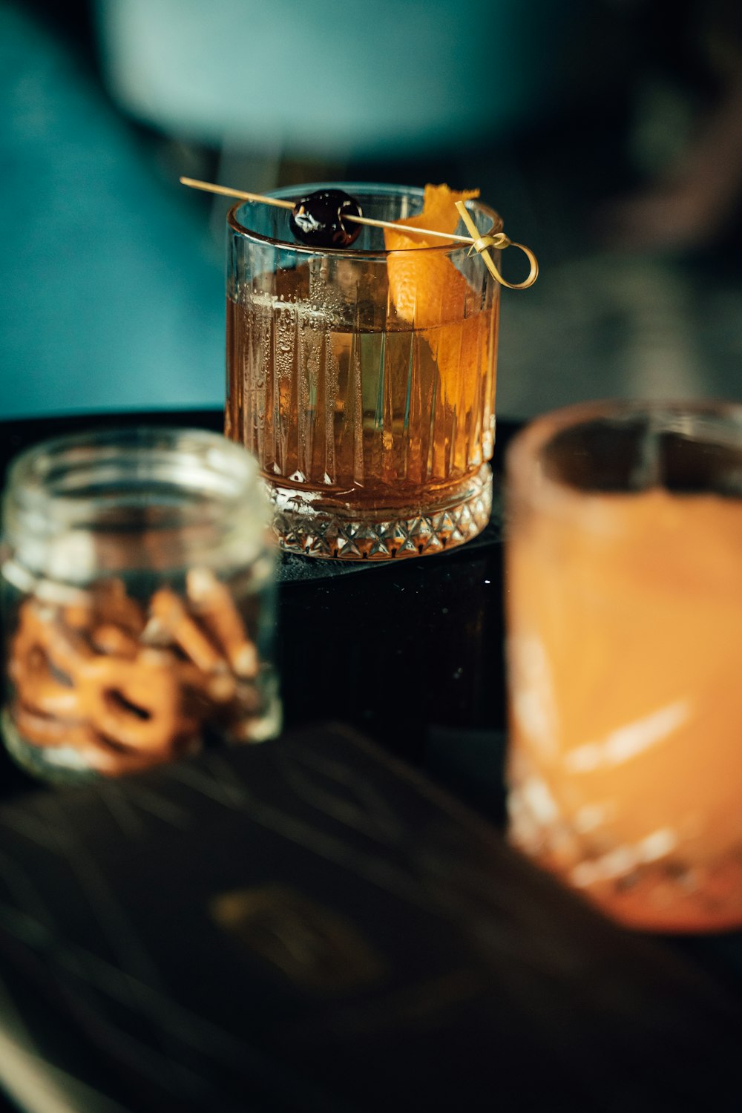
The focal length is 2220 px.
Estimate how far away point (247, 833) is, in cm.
52.4
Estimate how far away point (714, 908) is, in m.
0.528
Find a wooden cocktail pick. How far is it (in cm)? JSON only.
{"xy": [407, 228], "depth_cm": 66.2}
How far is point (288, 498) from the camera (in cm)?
68.1
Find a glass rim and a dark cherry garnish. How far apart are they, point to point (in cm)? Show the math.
Glass rim: pixel (352, 251), depth ~ 64.1 cm
Dark cherry garnish: pixel (325, 220), depth ~ 67.4 cm
Gap across the image ~ 1.6 cm
Depth gap = 67.4 - 64.1 = 3.3 cm
Total distance = sqrt(gap across the image**2 + depth gap**2) = sqrt(1.6**2 + 3.3**2) = 3.7 cm
